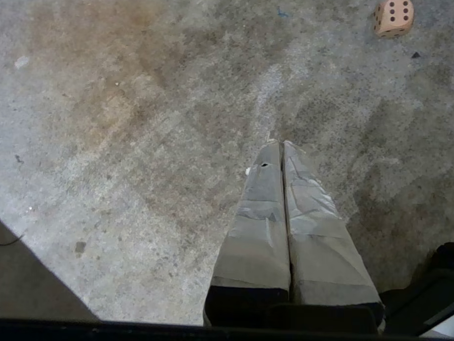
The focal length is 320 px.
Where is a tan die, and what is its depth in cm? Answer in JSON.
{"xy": [395, 10], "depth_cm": 50.4}
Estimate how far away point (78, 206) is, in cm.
58.3
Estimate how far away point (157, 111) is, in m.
0.571
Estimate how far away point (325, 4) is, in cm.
55.6
